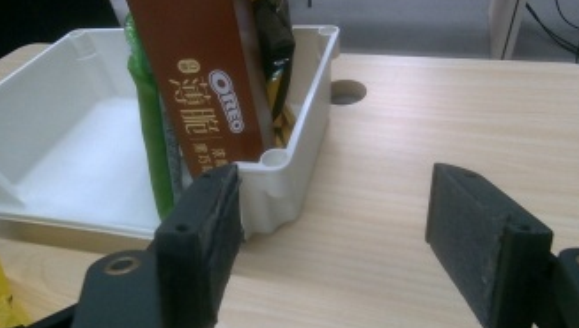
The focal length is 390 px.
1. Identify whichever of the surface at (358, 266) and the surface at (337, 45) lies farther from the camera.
the surface at (337, 45)
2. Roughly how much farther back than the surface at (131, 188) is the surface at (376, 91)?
0.065 m
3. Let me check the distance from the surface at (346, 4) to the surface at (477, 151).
2.007 m
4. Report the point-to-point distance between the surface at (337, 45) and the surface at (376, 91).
0.086 m
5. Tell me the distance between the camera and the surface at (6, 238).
0.322 m
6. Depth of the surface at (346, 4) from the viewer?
2.123 m
